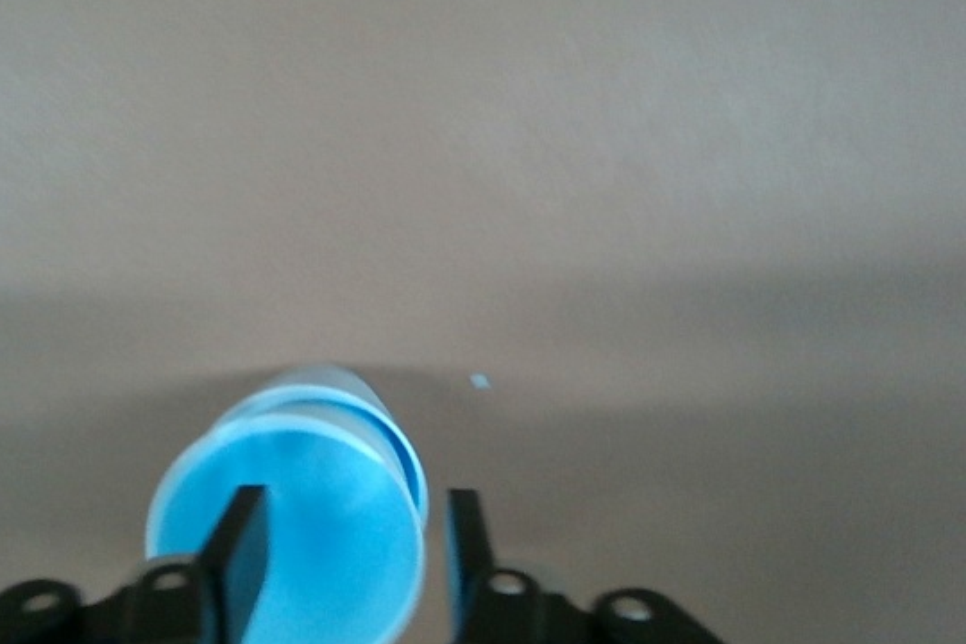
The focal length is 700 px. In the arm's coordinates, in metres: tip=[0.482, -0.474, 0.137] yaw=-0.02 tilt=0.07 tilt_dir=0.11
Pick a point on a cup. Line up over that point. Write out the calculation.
Cup: at (315, 437)
Where the gripper would land: (354, 441)
Error right in the image ≈ -0.014 m
Error up in the image ≈ 0.003 m
Image right, in the arm's axes = (cos(yaw), sin(yaw)) = (cos(-0.02), sin(-0.02)) = (1.000, -0.020)
Image up, in the arm's axes = (-sin(yaw), cos(yaw)) = (0.020, 1.000)
Move = error right * image right + error up * image up = -0.014 * (1.000, -0.020) + 0.003 * (0.020, 1.000) = (-0.014, 0.003) m
New position = tip + move = (0.482, -0.474) + (-0.014, 0.003) = (0.468, -0.471) m
Distance to move = sqrt((-0.014)^2 + 0.003^2) = 0.014 m
Lined up before moving (within 0.02 m)? 0.014 < 0.02, so yes
